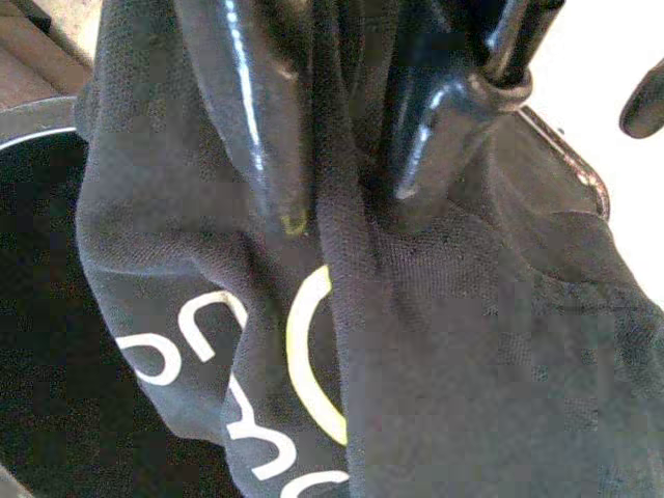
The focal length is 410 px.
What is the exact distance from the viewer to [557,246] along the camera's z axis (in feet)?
0.465

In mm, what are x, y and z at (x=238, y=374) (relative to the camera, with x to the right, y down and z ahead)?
(-27, 33, 116)

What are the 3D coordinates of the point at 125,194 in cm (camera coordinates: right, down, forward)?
(-5.1, -1.5, 10.2)

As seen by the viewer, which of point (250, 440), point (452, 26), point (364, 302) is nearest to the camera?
point (452, 26)

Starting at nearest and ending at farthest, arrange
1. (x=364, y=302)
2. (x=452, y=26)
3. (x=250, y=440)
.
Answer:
(x=452, y=26) < (x=364, y=302) < (x=250, y=440)

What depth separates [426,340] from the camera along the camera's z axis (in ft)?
0.323

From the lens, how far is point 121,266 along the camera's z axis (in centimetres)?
10.7

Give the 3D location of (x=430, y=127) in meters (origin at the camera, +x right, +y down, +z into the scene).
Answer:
(0.015, -0.019, 0.062)

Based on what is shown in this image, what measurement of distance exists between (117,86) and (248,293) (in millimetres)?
57

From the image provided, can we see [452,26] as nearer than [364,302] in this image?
Yes

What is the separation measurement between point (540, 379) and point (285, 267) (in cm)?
7.4

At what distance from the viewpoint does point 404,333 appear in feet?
0.315

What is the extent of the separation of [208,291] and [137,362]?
4.4 cm

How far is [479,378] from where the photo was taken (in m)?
0.104

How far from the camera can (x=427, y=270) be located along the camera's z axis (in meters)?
0.098

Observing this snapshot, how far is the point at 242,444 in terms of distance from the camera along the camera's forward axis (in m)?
0.130

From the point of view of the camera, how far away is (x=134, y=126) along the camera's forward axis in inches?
3.79

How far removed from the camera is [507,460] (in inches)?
4.18

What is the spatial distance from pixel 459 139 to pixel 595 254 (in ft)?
0.370

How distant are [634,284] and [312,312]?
11.7cm

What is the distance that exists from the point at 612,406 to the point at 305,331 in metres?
0.090

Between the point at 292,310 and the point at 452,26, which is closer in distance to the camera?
the point at 452,26
